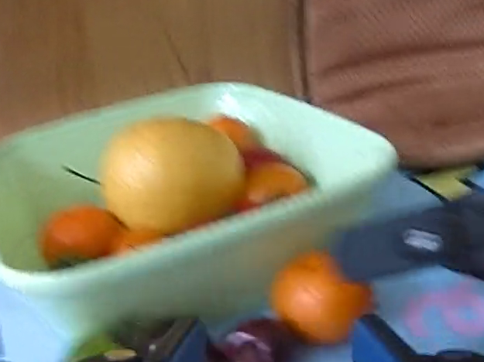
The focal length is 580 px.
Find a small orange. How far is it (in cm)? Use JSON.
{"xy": [77, 233], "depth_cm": 24.3}
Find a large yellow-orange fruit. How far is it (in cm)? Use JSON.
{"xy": [172, 174], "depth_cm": 24.8}
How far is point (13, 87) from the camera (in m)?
0.366
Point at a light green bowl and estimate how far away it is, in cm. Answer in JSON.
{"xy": [215, 271], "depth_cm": 20.3}
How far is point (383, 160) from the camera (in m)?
0.238
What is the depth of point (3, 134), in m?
0.377
